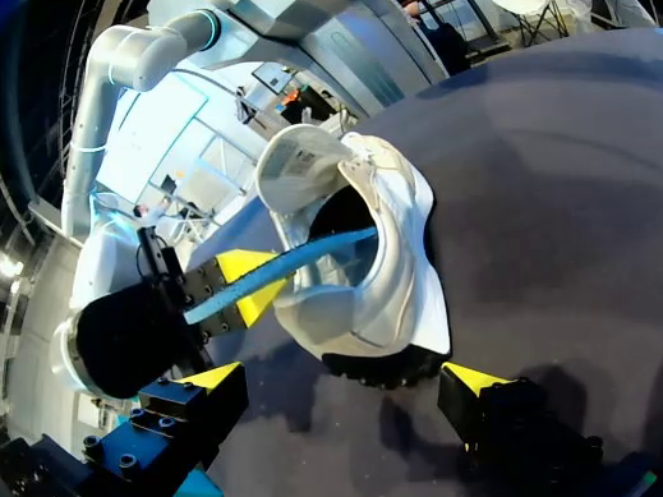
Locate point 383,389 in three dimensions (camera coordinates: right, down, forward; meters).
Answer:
(0.042, 0.115, 0.198)

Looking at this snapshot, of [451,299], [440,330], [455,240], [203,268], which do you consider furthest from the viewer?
[455,240]

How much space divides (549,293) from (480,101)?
0.274 m

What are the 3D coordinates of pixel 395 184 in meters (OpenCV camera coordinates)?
(0.055, -0.056, 0.225)

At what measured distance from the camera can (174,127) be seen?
1.675m

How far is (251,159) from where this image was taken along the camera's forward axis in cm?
307.1

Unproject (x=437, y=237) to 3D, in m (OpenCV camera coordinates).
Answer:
(0.098, -0.012, 0.238)

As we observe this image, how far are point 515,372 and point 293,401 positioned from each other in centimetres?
22.1

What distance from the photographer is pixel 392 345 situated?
157 mm

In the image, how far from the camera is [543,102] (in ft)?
0.683

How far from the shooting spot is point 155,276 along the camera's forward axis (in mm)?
166

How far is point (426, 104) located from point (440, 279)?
0.303 metres

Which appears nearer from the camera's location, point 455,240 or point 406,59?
point 455,240

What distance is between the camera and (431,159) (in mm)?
296

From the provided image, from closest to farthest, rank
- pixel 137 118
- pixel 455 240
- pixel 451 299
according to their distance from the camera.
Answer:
pixel 451 299 < pixel 455 240 < pixel 137 118

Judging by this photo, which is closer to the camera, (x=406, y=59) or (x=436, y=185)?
(x=436, y=185)

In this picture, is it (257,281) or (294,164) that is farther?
(294,164)

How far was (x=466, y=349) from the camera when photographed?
16.8cm

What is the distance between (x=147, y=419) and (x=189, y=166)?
12.267ft

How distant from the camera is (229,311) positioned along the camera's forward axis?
0.503 feet

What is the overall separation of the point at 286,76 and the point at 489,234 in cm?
267.9

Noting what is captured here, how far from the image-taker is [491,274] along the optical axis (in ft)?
0.601

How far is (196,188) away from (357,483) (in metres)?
3.894
